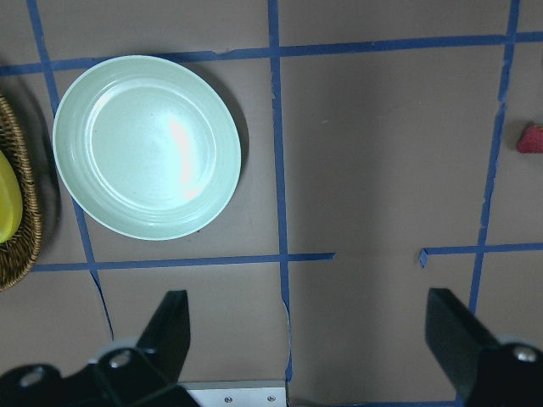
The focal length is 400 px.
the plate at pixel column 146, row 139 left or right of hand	left
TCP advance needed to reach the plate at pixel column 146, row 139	28 centimeters
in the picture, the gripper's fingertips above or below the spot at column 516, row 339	above
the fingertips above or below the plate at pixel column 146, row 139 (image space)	below
